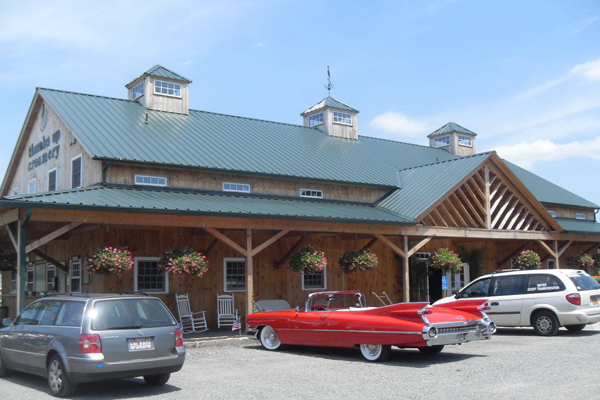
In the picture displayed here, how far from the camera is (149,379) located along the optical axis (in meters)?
8.85

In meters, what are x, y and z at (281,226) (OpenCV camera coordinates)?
(-0.49, 0.68, 15.67)

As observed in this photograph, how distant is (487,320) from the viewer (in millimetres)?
10893

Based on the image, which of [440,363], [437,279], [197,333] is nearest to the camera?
[440,363]

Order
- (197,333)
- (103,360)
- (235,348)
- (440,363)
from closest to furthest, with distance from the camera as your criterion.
(103,360) < (440,363) < (235,348) < (197,333)

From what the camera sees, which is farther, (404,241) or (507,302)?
(404,241)

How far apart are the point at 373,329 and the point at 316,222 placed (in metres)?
6.27

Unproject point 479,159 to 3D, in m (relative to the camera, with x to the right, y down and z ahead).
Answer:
(6.26, -1.43, 20.85)

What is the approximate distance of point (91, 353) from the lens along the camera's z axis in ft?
25.2

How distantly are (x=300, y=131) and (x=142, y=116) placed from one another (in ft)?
23.6

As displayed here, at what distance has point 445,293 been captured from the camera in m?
21.9

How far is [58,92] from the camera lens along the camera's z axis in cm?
1955

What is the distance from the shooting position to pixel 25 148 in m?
22.3

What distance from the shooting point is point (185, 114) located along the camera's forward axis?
69.7 ft

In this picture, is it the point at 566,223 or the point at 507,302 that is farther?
the point at 566,223

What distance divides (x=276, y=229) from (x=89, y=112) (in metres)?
7.44

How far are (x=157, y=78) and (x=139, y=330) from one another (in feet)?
46.2

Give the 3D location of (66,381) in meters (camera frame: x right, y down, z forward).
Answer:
(-3.01, 2.35, 7.79)

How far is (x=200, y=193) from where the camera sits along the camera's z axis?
57.1 ft

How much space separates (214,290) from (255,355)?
5.70 metres

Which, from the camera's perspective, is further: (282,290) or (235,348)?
(282,290)

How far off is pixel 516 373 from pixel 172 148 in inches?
475

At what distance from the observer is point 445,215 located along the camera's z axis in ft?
66.1
